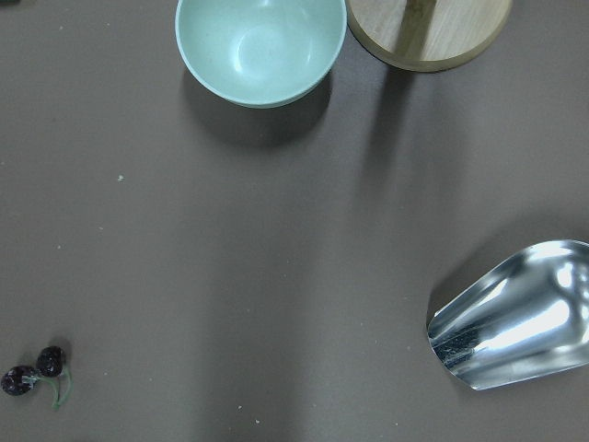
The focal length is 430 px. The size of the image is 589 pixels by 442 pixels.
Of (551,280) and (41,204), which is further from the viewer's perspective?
(41,204)

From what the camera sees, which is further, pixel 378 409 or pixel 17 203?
pixel 17 203

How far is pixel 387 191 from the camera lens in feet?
1.23

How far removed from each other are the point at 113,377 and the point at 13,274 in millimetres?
132

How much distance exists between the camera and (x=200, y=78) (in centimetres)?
33.3

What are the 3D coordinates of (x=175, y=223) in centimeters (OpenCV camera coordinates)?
(-10.8, 0.3, 38.4)

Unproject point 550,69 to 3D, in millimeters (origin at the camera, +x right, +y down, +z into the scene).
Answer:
(226, -133, 376)

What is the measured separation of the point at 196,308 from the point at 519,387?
0.28 m

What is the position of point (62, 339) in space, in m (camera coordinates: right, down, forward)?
(-0.209, 0.107, 0.381)

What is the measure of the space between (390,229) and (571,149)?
171mm

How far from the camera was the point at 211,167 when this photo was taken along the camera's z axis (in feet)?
1.27

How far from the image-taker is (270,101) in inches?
13.06

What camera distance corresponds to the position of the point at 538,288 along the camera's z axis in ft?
1.14

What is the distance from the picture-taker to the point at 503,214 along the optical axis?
36.8 cm

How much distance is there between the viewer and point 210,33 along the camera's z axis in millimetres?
370

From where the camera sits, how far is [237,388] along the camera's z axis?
0.37 metres

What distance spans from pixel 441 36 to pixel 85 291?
39.0 centimetres

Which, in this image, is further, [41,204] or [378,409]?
[41,204]

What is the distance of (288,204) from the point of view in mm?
379

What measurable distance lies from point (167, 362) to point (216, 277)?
0.281ft

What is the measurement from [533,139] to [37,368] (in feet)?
1.59
